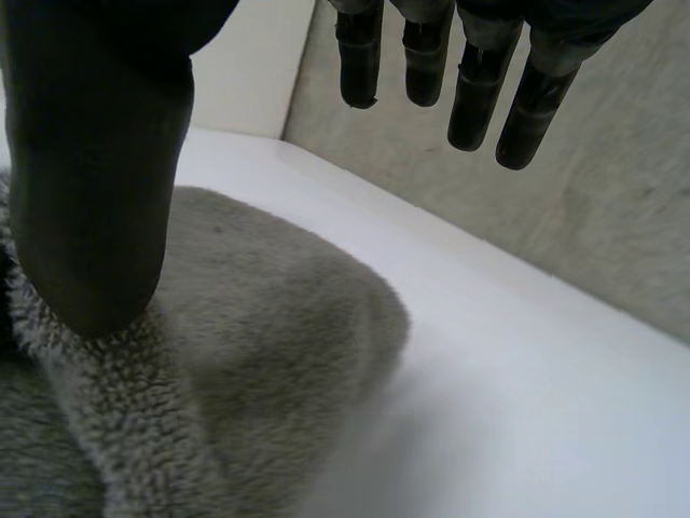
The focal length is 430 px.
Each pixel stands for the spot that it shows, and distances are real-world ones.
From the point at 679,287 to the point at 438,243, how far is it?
299mm

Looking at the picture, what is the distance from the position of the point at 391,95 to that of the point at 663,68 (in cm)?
39.3

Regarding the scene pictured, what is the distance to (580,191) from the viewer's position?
0.581m

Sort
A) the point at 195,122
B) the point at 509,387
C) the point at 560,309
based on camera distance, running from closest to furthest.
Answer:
the point at 509,387 → the point at 560,309 → the point at 195,122

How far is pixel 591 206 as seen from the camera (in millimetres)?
574

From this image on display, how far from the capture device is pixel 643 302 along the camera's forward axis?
1.794 ft

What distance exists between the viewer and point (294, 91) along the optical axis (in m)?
0.905

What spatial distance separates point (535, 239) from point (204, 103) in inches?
23.81

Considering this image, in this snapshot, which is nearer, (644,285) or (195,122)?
(644,285)

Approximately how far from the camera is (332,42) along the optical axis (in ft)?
2.718

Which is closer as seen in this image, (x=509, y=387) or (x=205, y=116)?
(x=509, y=387)

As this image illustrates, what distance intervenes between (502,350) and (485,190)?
35.8 centimetres

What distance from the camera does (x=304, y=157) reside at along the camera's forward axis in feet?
2.755

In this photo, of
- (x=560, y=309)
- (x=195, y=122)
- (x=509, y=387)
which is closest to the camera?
(x=509, y=387)

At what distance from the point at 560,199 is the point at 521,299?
0.647ft

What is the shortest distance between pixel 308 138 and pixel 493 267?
50.1 cm

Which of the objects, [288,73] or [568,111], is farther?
[288,73]

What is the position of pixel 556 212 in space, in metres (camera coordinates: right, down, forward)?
(0.307, -0.062, 0.603)

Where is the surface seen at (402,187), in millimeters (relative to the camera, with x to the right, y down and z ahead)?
(110, -122, 763)

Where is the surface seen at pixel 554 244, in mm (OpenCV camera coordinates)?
(308, -16, 609)

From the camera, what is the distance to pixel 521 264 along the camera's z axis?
0.619m

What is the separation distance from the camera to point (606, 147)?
0.556m

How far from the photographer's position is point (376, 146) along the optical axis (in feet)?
2.590
